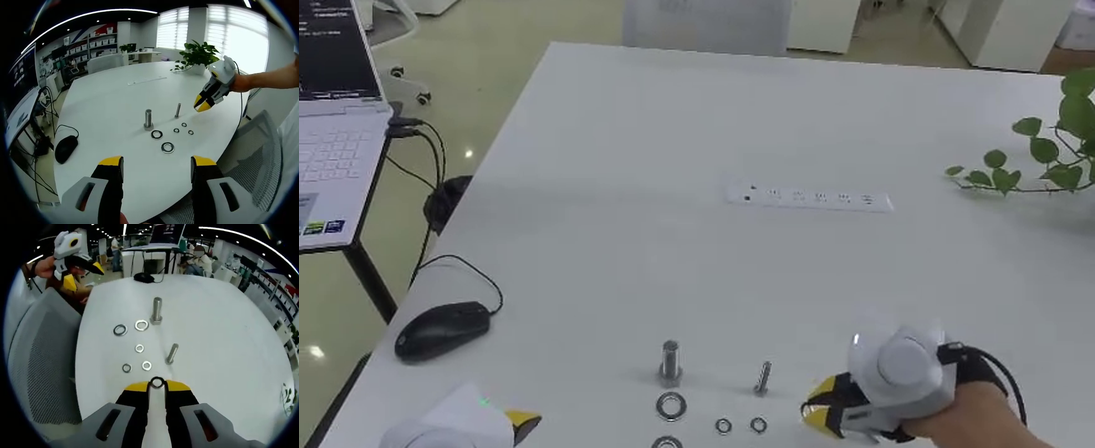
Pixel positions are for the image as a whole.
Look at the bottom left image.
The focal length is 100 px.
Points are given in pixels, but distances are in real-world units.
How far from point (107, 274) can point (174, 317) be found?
145.05 inches

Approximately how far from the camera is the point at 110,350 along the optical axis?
0.20 m

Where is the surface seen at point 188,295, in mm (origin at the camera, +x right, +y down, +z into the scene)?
(143, -172, 356)

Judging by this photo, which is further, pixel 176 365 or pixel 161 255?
pixel 161 255

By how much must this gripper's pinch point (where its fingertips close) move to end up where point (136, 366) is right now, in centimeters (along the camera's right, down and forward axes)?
(-3.7, -0.6, 6.1)

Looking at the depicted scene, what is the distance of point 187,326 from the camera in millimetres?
253

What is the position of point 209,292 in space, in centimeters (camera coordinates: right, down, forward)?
(28.4, -22.9, 40.2)

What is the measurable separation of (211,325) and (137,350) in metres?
0.23

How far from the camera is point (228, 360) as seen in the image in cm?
19.3

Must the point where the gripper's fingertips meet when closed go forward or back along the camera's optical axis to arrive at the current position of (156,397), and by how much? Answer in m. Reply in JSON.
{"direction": "forward", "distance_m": 0.027}

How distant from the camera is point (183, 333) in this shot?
0.781ft

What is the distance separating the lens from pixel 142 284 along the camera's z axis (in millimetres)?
393

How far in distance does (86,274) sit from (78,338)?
189.44 inches

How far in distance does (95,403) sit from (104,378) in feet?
0.19

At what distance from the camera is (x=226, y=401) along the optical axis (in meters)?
0.14

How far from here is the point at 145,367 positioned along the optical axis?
185mm

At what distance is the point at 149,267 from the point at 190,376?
2551 mm

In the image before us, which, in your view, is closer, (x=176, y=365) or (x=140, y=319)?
(x=176, y=365)

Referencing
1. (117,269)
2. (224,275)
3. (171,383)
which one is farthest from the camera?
(117,269)

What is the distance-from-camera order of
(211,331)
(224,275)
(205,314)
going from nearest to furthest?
(211,331) → (205,314) → (224,275)

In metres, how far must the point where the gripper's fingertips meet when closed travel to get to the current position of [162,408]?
0.07

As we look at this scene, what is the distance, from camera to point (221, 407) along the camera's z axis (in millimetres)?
130

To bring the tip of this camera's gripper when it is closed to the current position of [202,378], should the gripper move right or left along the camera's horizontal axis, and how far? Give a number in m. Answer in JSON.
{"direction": "right", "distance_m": 0.098}

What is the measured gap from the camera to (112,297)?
1.077 feet

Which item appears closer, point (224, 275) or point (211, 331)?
point (211, 331)

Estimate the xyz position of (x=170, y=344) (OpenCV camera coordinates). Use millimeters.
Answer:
(38, 16, 217)

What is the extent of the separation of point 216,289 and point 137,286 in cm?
45.3
